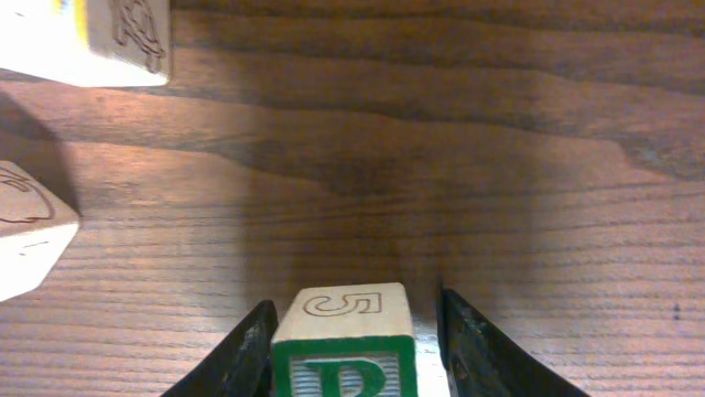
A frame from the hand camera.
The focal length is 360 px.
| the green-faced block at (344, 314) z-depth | 3 inches |
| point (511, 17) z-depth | 4 inches |
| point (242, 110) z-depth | 4 inches |
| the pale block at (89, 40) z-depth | 3 inches |
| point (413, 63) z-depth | 4 inches |
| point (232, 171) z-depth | 4 inches |
